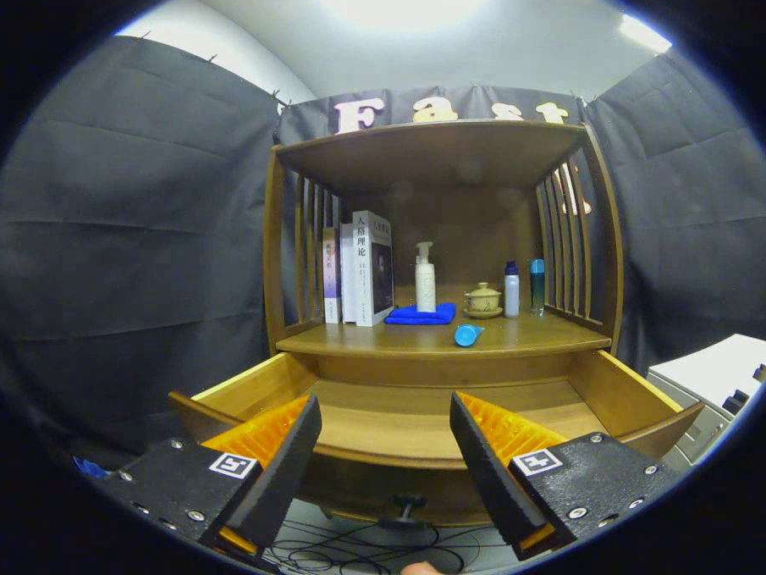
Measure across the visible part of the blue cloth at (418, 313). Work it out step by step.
True size ≈ 14.5 cm
Edge pixels: (388, 315), (455, 312)
Apparent size = √((455 − 388)² + (315 − 312)²) = 67 px
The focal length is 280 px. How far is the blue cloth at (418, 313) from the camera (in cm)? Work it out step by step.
Depth = focal length × true size ÷ apparent size = 280 × 14.5 ÷ 67 = 60.6 cm
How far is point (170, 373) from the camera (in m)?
0.707
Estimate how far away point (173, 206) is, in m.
0.759
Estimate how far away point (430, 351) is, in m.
0.388
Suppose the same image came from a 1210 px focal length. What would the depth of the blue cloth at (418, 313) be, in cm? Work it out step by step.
Depth = focal length × true size ÷ apparent size = 1210 × 14.5 ÷ 67 = 261.9 cm
